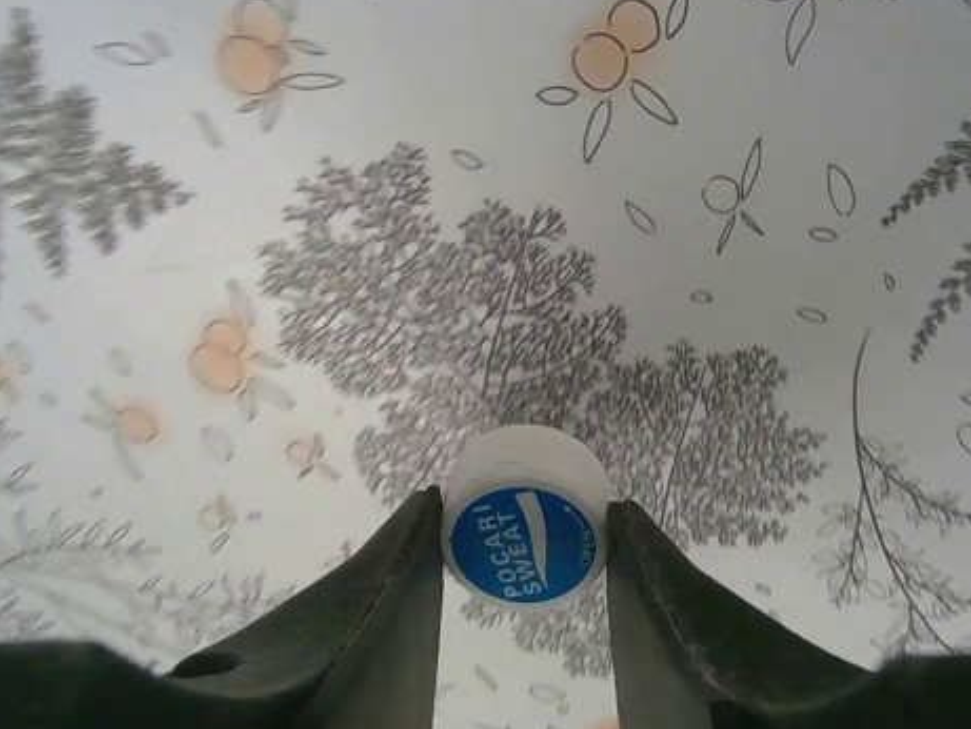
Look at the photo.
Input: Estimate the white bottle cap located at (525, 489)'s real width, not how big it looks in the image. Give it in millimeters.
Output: 27 mm
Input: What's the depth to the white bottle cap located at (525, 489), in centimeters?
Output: 13.6 cm
